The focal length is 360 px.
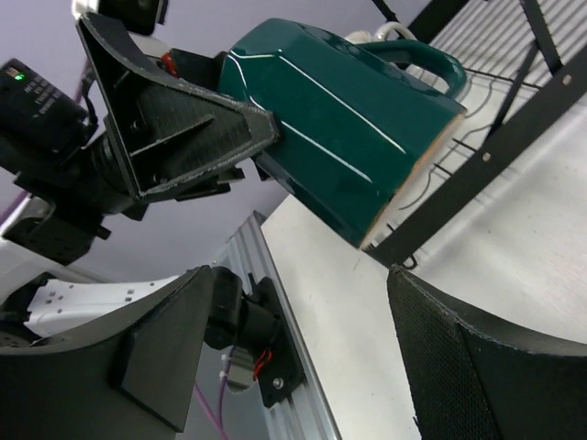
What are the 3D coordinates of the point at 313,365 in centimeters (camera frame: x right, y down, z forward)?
(1.5, 17.0, 43.9)

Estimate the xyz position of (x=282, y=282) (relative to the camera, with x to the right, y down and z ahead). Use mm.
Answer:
(-29, 90, 568)

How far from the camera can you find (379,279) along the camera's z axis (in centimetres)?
43.3

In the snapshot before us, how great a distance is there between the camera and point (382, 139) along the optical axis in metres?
0.143

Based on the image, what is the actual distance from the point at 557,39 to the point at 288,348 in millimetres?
492

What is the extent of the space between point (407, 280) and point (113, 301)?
1.370ft

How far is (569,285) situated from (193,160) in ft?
1.001

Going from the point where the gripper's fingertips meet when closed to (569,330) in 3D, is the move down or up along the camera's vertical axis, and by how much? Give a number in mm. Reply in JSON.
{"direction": "down", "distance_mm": 63}

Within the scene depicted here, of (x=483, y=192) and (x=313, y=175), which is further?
(x=483, y=192)

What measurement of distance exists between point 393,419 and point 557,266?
0.658ft

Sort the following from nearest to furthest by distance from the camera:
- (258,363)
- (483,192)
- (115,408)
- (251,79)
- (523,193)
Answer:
1. (115,408)
2. (251,79)
3. (523,193)
4. (483,192)
5. (258,363)

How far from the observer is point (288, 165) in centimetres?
16.8

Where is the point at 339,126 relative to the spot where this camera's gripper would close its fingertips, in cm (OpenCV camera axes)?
(1.8, -5.9, 0.0)

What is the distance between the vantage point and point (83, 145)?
0.247 metres

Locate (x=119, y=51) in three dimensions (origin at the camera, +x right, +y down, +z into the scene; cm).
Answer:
(-8.6, -8.3, 17.0)

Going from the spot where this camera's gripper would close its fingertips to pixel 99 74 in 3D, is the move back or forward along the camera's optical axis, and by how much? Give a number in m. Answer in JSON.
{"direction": "forward", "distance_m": 0.027}

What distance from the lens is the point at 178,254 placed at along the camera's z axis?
75.0 centimetres

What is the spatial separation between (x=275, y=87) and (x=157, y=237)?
2.060 feet

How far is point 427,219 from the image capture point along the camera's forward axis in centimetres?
36.5

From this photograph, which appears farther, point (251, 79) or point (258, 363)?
point (258, 363)

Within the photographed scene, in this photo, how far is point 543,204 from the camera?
337 millimetres

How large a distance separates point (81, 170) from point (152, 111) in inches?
4.46

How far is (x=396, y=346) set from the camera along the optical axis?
37.3 centimetres

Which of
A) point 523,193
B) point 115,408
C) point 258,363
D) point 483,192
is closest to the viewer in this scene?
point 115,408

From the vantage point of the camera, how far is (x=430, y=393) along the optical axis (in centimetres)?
10.0

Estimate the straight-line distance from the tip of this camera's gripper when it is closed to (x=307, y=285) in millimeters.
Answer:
378

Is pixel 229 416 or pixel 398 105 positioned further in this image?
pixel 229 416
